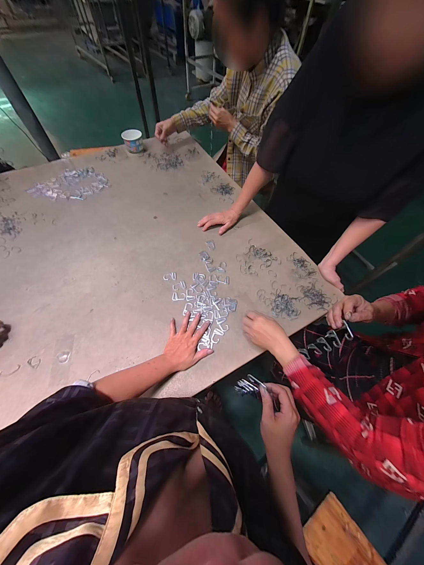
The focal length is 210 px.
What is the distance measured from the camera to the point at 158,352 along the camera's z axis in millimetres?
571

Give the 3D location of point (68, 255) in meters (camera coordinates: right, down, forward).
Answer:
(-0.520, -0.099, 0.746)

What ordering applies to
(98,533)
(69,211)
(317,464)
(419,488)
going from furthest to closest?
(317,464), (69,211), (419,488), (98,533)

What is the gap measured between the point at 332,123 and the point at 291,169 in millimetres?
144

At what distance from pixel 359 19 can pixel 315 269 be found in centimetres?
57.0

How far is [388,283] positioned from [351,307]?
44.49 inches

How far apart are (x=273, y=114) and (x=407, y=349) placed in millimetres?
717

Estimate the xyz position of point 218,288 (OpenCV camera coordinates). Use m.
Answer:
(0.023, 0.021, 0.678)

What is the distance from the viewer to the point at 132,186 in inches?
37.45

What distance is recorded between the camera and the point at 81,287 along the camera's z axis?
0.676 metres

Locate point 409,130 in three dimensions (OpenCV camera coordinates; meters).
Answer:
(0.421, -0.325, 0.439)

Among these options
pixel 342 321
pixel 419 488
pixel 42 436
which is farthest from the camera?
pixel 342 321

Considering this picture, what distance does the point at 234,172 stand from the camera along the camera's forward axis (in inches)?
45.23

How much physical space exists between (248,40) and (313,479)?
6.813ft

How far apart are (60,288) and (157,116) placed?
1595 millimetres

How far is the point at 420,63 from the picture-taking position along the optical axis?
1.239ft

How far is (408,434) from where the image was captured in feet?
1.048

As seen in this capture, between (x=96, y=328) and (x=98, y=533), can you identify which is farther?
(x=96, y=328)

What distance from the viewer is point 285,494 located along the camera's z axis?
0.332 meters

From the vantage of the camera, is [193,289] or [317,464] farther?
[317,464]

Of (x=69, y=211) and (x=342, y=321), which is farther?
(x=69, y=211)

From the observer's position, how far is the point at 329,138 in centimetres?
53.9

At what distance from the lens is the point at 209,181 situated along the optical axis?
3.219 feet
